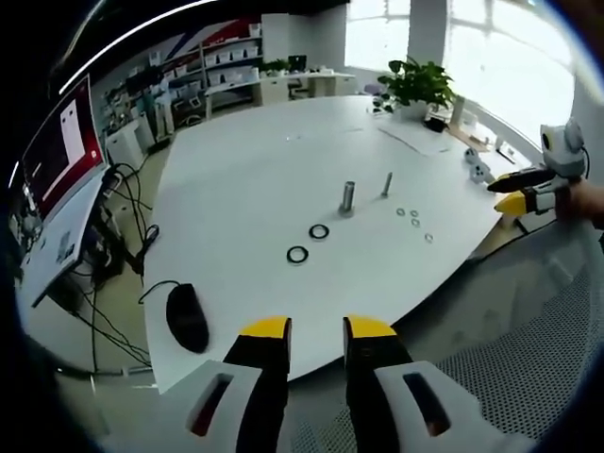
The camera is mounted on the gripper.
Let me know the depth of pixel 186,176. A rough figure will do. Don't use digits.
four hundred ninety-nine millimetres
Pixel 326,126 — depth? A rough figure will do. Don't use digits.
six hundred ninety-eight millimetres
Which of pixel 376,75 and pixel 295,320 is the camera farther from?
pixel 376,75
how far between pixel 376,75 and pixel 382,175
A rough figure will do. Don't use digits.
three thousand six hundred three millimetres
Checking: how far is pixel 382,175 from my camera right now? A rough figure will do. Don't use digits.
four hundred seventy-five millimetres
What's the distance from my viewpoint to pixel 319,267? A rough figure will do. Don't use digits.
three hundred eight millimetres
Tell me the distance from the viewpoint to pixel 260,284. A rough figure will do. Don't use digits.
two hundred eighty-eight millimetres
